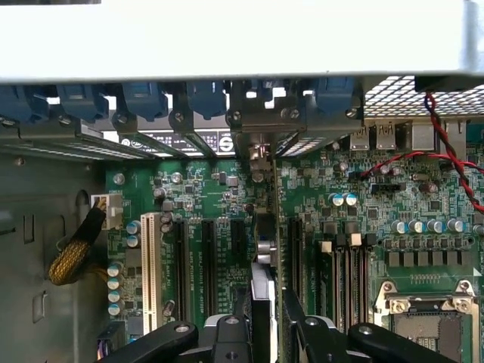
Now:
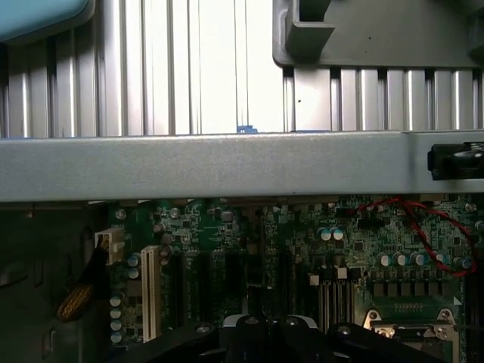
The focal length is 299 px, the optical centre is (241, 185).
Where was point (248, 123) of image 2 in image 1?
hidden
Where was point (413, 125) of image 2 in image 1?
hidden
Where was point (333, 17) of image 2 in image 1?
out of view
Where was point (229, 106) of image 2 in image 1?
hidden
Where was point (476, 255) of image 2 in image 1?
out of view
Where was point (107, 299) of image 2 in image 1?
[105, 269]
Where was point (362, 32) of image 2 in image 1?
out of view
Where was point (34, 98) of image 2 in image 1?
hidden
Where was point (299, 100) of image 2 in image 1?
hidden
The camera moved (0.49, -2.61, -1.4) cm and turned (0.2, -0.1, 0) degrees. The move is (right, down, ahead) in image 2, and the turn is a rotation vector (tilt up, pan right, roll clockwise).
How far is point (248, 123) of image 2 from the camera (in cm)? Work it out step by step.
Match in image 1: hidden, so can't triangulate
Depth by eye ≈ 24.8 cm
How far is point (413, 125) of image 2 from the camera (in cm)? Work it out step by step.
Match in image 1: hidden, so can't triangulate
Depth by eye ≈ 24.8 cm
